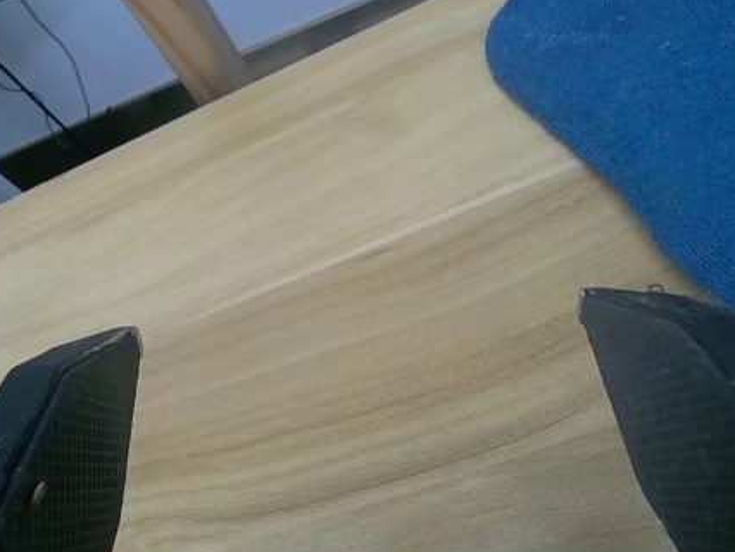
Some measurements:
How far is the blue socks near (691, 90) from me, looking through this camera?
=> About 0.223m.
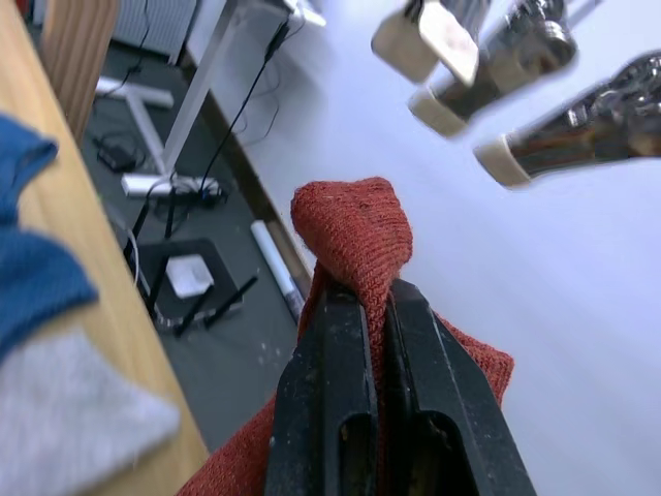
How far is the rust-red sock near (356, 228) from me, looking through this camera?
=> About 0.088m.
